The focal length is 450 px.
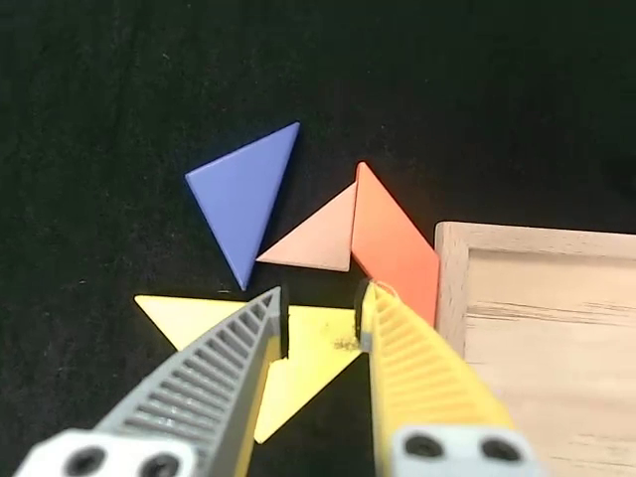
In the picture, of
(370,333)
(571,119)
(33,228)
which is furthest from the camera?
(571,119)

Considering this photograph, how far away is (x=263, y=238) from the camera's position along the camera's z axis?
0.169 meters

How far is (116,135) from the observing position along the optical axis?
0.171m

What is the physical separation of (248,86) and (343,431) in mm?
136

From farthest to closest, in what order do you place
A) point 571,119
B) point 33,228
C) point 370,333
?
point 571,119 > point 33,228 > point 370,333

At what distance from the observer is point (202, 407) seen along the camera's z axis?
0.284 ft

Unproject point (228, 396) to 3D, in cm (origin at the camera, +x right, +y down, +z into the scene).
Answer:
(-1.6, 3.2, 9.0)

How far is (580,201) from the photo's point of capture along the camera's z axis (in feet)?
0.602

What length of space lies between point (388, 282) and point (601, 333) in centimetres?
8.9

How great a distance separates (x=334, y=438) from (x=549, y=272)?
105mm

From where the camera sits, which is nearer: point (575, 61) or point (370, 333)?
point (370, 333)

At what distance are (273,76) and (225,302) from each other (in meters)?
0.089

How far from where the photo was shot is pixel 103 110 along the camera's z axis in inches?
6.74

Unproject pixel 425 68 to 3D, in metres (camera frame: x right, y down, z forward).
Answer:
(0.048, -0.067, 0.183)

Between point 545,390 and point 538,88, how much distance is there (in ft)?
0.394

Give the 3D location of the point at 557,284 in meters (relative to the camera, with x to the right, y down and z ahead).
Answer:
(0.099, 0.020, 0.179)

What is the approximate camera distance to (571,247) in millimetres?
179

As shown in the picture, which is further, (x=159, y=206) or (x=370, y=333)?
(x=159, y=206)

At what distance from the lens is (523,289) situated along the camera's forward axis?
0.177 metres

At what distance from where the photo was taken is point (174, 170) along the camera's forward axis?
6.75 inches

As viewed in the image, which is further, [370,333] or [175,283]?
[175,283]

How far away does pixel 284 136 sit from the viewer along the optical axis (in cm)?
16.9
